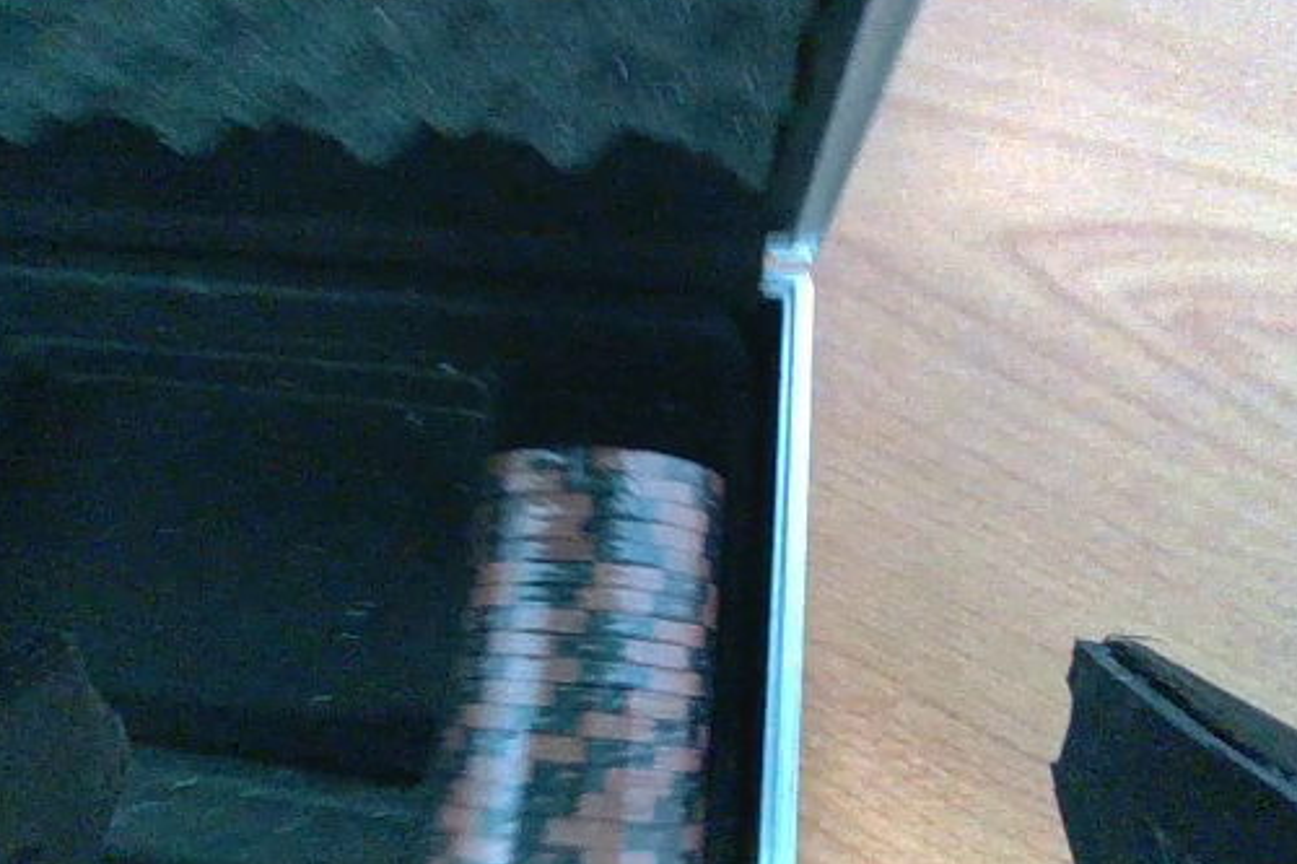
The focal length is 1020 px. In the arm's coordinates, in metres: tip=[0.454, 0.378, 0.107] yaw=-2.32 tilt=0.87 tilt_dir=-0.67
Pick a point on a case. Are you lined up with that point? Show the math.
Case: pixel (118, 387)
Where the gripper would land if lowered straight down: (612, 722)
Gap right in the image: about -0.099 m
Gap up in the image: about 0.062 m
Image right, in the arm's axes = (cos(yaw), sin(yaw)) = (cos(-2.32), sin(-2.32)) = (-0.681, -0.732)
Image up, in the arm's axes = (-sin(yaw), cos(yaw)) = (0.732, -0.681)
Move = gap right * image right + gap up * image up = -0.099 * (-0.681, -0.732) + 0.062 * (0.732, -0.681) = (0.113, 0.030) m
New position = tip + move = (0.454, 0.378) + (0.113, 0.030) = (0.567, 0.408) m
Distance to move = sqrt(0.113^2 + 0.030^2) = 0.117 m
Lined up (within 0.02 m)? 0.117 >= 0.02, so no
